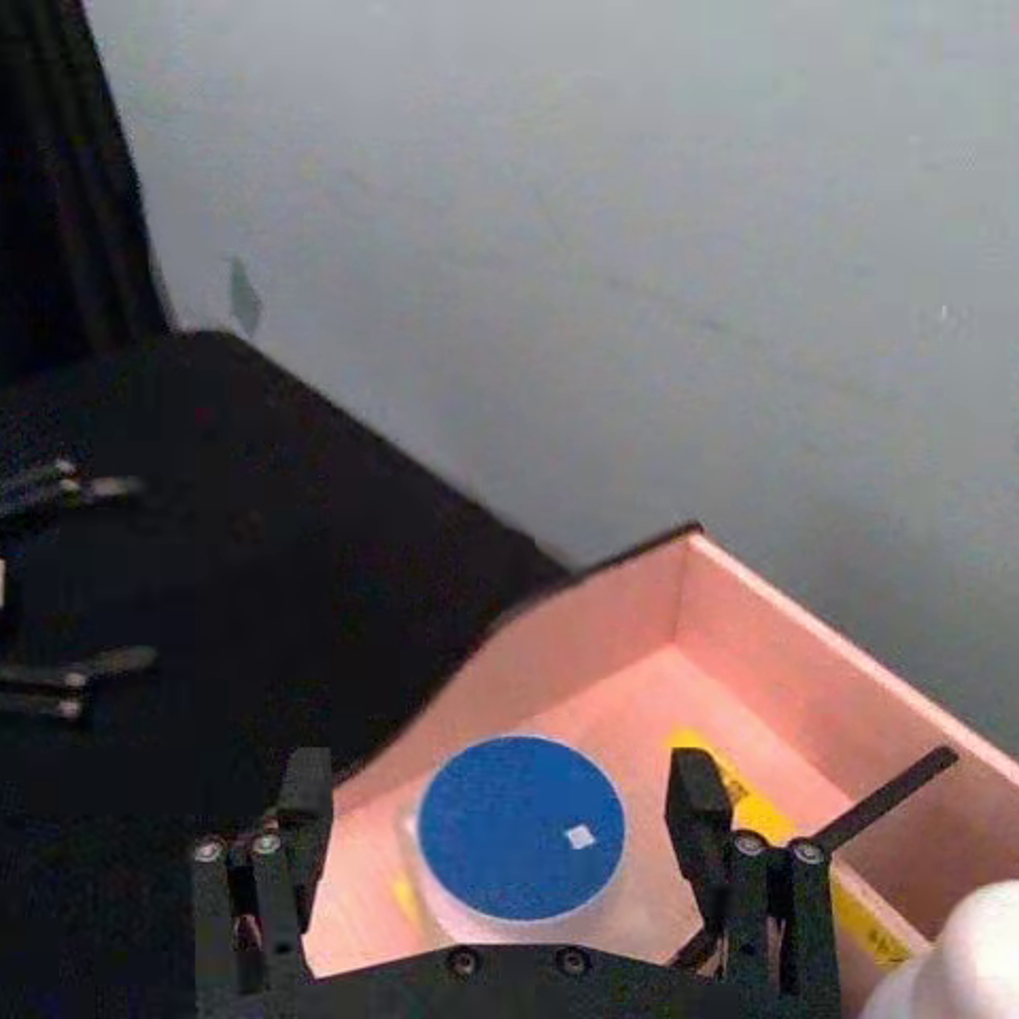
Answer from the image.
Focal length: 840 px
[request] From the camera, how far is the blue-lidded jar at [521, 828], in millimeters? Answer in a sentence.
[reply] Relative to the camera, the blue-lidded jar at [521, 828] sits at a depth of 205mm.
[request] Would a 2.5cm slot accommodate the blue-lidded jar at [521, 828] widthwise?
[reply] Nope.
